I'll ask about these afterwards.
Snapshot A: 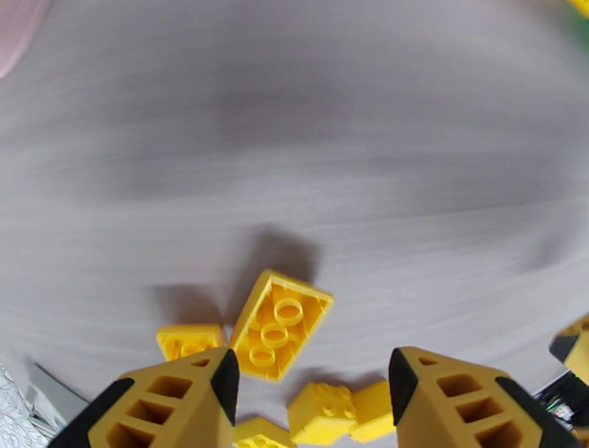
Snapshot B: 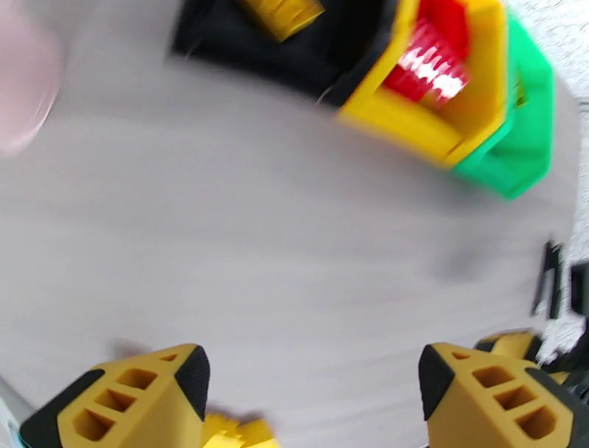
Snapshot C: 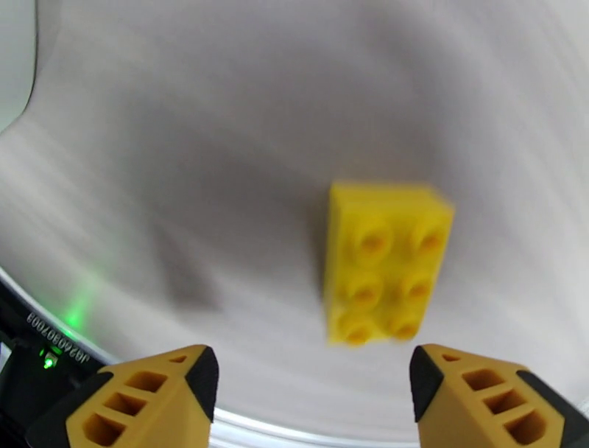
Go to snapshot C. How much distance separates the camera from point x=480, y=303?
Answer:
In camera coordinates, point x=480, y=303 has a depth of 118 mm.
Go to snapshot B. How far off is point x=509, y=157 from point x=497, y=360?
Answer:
distance from point x=497, y=360 to point x=509, y=157 is roughly 315 mm
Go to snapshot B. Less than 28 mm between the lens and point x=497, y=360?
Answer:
Nope
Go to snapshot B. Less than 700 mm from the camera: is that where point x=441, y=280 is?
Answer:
Yep
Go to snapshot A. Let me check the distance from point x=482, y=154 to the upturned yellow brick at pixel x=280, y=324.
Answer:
Taking depth into account, point x=482, y=154 and the upturned yellow brick at pixel x=280, y=324 are 133 mm apart.
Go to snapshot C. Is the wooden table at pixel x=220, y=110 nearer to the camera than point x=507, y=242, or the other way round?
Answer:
Between point x=507, y=242 and the wooden table at pixel x=220, y=110, the one more in the foreground is the wooden table at pixel x=220, y=110.
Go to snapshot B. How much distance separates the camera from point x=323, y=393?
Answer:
Relative to the camera, point x=323, y=393 sits at a depth of 273 mm.
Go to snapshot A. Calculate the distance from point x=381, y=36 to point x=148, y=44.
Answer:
From point x=381, y=36 to point x=148, y=44 it is 100 mm.
